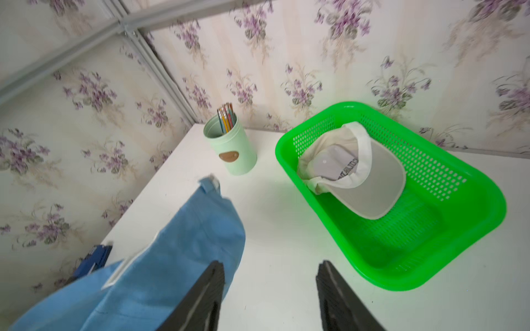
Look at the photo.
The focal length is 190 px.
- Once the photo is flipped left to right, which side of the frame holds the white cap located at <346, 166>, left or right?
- Left.
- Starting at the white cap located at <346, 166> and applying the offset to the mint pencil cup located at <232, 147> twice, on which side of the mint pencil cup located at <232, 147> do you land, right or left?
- Left.
